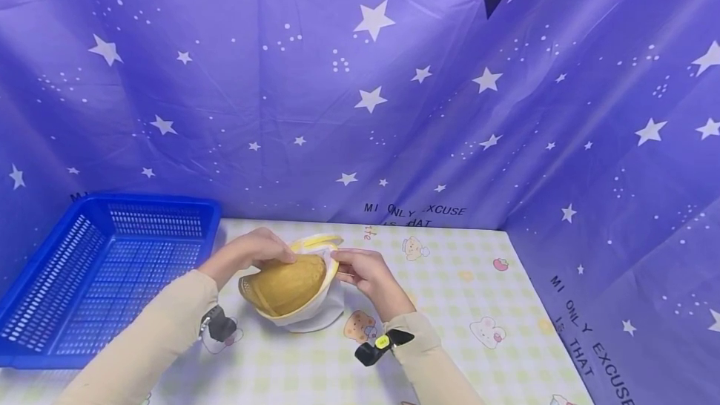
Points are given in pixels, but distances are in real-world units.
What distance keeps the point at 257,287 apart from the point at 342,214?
0.330 m

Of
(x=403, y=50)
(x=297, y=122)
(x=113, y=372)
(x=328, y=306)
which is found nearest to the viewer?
(x=113, y=372)

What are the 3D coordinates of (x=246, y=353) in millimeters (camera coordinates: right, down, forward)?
(-195, 288, 591)

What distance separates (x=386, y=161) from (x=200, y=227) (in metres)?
0.416

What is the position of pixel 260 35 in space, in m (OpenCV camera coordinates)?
(-0.135, -0.251, 0.472)

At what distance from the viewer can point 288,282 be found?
0.552 m

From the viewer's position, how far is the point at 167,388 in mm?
528

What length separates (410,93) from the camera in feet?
1.831

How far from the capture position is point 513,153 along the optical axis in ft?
2.395

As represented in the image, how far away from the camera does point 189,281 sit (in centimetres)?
41.3

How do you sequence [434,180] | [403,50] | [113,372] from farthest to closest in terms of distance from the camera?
[434,180] > [403,50] > [113,372]

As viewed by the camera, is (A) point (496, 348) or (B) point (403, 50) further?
(A) point (496, 348)

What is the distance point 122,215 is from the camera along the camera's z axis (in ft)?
2.244

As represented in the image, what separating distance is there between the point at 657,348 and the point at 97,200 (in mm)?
966

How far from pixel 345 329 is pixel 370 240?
249mm

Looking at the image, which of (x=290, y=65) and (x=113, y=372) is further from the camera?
(x=290, y=65)

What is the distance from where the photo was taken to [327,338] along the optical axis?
0.632 metres

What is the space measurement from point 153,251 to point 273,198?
0.880 feet

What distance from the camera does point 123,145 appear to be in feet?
2.004

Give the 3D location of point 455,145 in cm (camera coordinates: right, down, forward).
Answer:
(19.1, -12.7, 70.6)

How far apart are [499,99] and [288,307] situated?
535 millimetres

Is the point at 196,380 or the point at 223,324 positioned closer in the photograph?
the point at 223,324

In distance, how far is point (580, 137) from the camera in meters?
0.708
